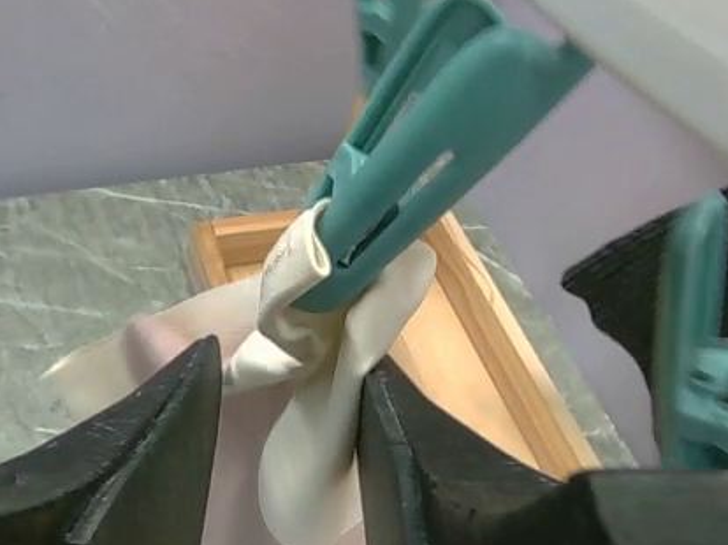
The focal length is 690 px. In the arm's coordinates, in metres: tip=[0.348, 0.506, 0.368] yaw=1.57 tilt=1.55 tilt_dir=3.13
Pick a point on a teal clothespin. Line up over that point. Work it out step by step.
Teal clothespin: at (410, 150)
Spot straight below the gripper: (284, 353)
Gap right in the image ≈ 0.005 m
Gap up in the image ≈ -0.003 m
Image right, in the arm's axes = (cos(yaw), sin(yaw)) = (cos(1.57), sin(1.57)) = (0.001, 1.000)
Image up, in the arm's axes = (-sin(yaw), cos(yaw)) = (-1.000, 0.001)
Move = gap right × image right + gap up × image up = 0.005 × (0.001, 1.000) + (-0.003) × (-1.000, 0.001) = (0.003, 0.005) m
Goal = tip + move = (0.348, 0.506) + (0.003, 0.005) = (0.351, 0.511) m
Length of the move = √(0.003² + 0.005²) = 0.006 m
Lined up before the move (within 0.02 m)? 0.006 < 0.02, so yes
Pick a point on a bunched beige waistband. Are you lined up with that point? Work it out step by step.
Bunched beige waistband: at (305, 449)
Spot straight below the gripper: (284, 353)
Gap right in the image ≈ 0.006 m
Gap up in the image ≈ -0.020 m
Image right, in the arm's axes = (cos(yaw), sin(yaw)) = (cos(1.57), sin(1.57)) = (0.001, 1.000)
Image up, in the arm's axes = (-sin(yaw), cos(yaw)) = (-1.000, 0.001)
Move = gap right × image right + gap up × image up = 0.006 × (0.001, 1.000) + (-0.020) × (-1.000, 0.001) = (0.020, 0.006) m
Goal = tip + move = (0.348, 0.506) + (0.020, 0.006) = (0.368, 0.512) m
Length of the move = √(0.020² + 0.006²) = 0.021 m
Lined up (within 0.02 m)? 0.021 ≥ 0.02, so no
